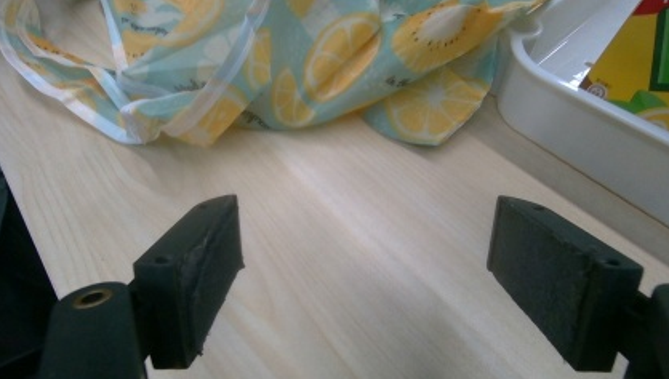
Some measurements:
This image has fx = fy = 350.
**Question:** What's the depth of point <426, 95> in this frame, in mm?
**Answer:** ~170 millimetres

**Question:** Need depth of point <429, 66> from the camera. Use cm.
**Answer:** ~15.4 centimetres

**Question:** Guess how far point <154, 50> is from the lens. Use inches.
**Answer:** ~6.4 inches

